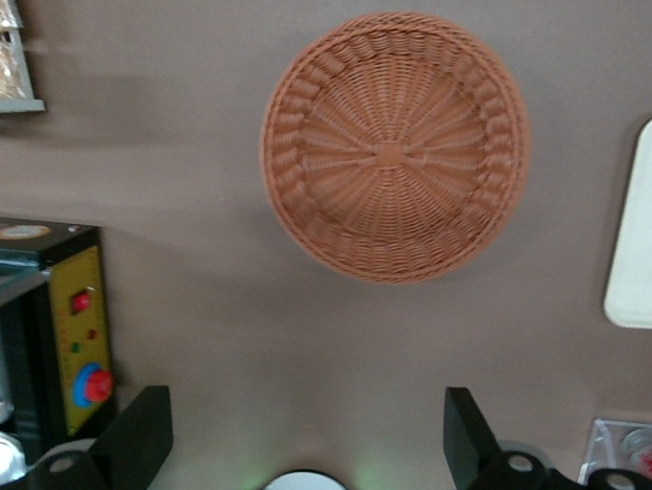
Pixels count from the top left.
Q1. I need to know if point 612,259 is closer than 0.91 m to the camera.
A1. Yes.

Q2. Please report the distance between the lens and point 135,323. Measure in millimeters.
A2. 675 mm or so.

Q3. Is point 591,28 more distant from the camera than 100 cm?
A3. No.

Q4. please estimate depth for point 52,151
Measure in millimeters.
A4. Looks like 617 mm.

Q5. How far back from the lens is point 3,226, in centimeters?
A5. 60.5 cm, roughly.

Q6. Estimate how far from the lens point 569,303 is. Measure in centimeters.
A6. Roughly 58.5 cm from the viewpoint.

